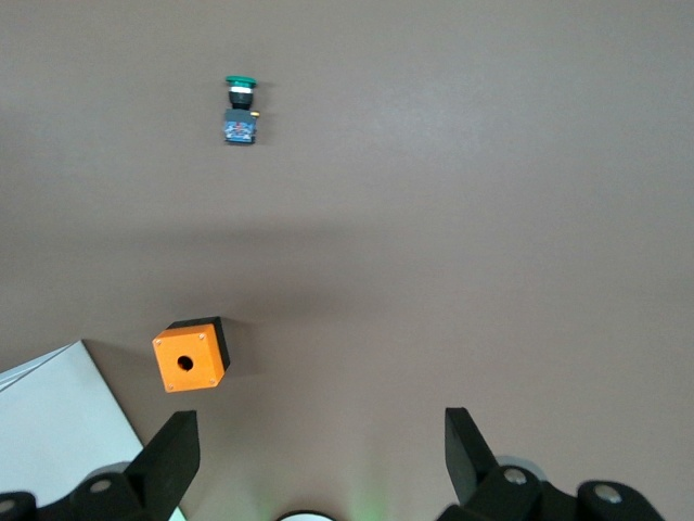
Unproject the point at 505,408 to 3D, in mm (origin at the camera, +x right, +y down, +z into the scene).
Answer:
(237, 222, 634)

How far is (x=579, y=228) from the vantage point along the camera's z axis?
0.57 metres

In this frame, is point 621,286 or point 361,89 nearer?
point 361,89

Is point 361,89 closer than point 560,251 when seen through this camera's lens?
Yes

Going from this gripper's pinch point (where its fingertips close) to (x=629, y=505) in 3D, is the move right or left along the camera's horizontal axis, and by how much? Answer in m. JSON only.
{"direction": "right", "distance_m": 0.072}

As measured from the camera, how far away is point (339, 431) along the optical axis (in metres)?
0.65

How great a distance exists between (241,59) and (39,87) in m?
0.27

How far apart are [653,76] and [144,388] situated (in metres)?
0.82

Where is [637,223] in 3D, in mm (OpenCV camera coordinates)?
(390, -53, 564)

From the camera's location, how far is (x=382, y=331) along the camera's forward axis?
0.61 metres

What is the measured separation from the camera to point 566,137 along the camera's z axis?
54.0 cm

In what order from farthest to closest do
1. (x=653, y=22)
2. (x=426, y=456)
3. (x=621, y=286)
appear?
(x=426, y=456), (x=621, y=286), (x=653, y=22)

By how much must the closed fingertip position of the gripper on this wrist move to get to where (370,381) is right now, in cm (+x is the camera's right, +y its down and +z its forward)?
(4.2, 11.8, 46.3)

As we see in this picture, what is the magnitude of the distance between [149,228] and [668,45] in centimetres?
70.8

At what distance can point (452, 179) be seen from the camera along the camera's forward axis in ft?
1.82

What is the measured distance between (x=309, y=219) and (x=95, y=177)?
0.29 m

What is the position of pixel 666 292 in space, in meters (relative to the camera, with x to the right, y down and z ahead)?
(0.447, 0.043, 0.586)

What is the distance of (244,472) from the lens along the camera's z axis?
2.198 ft

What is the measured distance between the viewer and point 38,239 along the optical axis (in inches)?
22.94

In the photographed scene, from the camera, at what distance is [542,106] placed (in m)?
0.53

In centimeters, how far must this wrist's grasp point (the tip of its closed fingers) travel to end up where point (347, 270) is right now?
42.6

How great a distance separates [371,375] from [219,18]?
518 mm

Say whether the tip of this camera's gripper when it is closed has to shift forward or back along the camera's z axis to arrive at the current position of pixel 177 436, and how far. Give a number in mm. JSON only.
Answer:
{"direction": "back", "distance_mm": 33}

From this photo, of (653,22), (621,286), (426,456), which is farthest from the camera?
(426,456)

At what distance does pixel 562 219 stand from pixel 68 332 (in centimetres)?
72.3

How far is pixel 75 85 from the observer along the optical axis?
53.5cm
